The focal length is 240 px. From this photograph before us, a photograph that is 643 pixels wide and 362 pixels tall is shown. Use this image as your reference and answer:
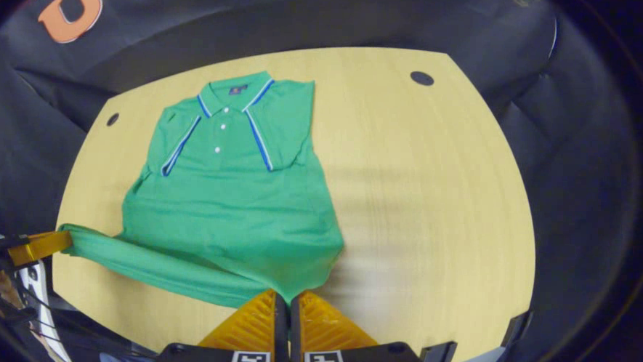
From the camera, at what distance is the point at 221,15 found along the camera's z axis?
1.217 ft

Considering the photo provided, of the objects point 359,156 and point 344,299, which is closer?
point 344,299

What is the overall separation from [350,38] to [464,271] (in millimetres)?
601

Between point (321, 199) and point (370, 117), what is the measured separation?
0.640 ft

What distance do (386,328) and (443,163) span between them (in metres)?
0.286

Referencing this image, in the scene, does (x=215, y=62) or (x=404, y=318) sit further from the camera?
(x=215, y=62)

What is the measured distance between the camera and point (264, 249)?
0.288m

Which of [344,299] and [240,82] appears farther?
[240,82]

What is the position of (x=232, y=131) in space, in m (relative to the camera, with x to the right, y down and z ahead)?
(-0.161, -0.105, 0.397)

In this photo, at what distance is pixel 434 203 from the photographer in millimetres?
313

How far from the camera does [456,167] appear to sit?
338mm

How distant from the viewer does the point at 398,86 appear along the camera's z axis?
1.434 ft

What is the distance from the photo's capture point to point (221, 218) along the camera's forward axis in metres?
0.311

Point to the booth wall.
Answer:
(255, 7)

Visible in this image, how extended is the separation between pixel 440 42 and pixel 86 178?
1015 millimetres

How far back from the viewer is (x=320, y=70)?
47.2 centimetres

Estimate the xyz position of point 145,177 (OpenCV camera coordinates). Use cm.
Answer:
(-32.4, -1.1, 34.6)

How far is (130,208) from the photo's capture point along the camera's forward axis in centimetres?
31.3
